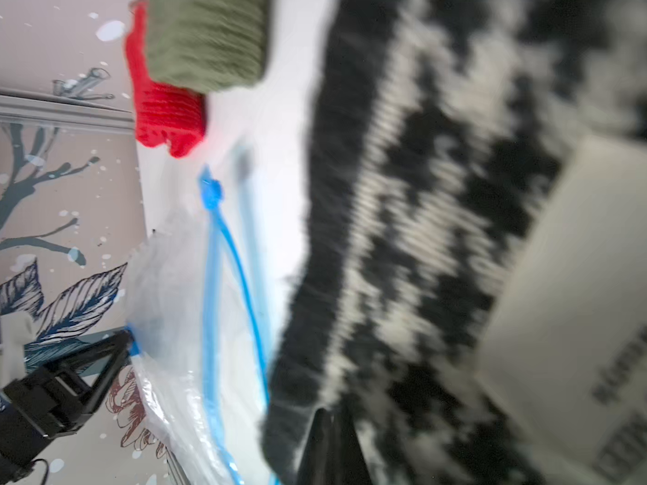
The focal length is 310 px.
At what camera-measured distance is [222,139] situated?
274mm

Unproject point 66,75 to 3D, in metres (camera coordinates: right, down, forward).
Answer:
(-0.510, -0.308, 0.621)

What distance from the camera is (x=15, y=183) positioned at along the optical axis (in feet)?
2.150

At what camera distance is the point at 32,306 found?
647 millimetres

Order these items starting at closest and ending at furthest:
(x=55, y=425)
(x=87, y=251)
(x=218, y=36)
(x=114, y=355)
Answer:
(x=218, y=36)
(x=55, y=425)
(x=114, y=355)
(x=87, y=251)

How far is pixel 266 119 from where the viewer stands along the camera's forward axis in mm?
203

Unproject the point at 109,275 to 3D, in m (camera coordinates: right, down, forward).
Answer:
(-0.500, 0.073, 0.728)

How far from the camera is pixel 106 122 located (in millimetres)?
744

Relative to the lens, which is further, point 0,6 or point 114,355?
point 0,6

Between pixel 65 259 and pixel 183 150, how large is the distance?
21.46 inches

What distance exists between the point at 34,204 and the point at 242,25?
0.757 m

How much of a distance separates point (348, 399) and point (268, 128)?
15.7 cm

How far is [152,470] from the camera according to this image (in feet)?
2.388

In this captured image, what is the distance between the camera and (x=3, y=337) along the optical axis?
0.336 m

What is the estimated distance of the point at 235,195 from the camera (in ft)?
0.842

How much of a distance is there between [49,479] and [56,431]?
517 mm

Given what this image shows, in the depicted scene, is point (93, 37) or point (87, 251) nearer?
point (93, 37)

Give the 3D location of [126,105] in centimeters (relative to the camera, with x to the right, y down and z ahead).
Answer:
(-46.0, -29.8, 73.3)

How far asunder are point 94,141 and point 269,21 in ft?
2.485

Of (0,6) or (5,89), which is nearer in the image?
(0,6)

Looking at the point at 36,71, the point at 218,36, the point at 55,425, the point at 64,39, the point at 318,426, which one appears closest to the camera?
the point at 318,426

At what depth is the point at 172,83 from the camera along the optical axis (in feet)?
0.760

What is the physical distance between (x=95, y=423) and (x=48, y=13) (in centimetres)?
73.1
